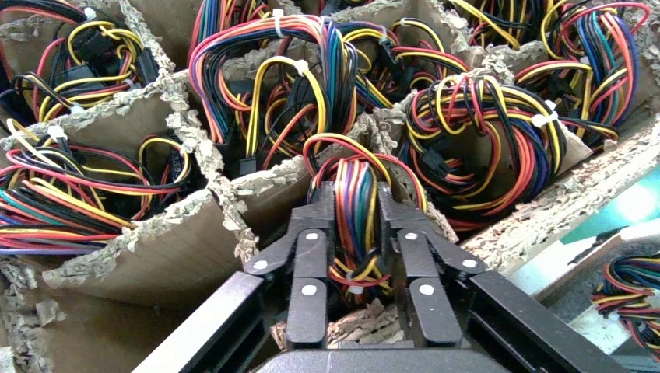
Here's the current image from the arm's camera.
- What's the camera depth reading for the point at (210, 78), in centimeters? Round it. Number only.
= 20
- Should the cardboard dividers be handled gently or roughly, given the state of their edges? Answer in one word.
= Gently
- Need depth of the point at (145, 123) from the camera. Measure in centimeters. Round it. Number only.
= 21
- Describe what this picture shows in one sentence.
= A black gripper is holding a bundle of multicoloured wires over a worn cardboard box whose compartments contain more wire bundles.
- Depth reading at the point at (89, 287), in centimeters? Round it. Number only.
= 17
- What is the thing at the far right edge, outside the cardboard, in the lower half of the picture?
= It is another bundle of multicoloured wires.
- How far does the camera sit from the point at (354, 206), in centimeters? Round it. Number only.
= 14
